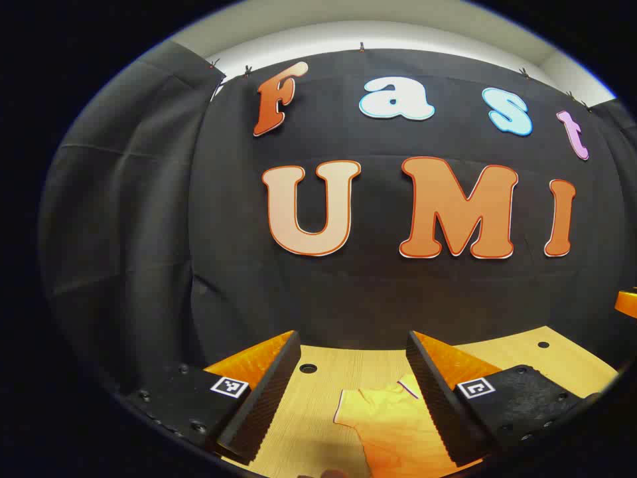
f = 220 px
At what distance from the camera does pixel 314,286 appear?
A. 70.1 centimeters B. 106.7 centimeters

A

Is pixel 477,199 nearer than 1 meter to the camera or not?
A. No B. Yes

B

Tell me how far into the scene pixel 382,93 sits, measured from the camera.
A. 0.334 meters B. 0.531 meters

B

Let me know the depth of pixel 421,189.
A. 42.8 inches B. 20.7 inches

B

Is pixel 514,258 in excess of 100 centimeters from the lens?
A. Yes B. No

B

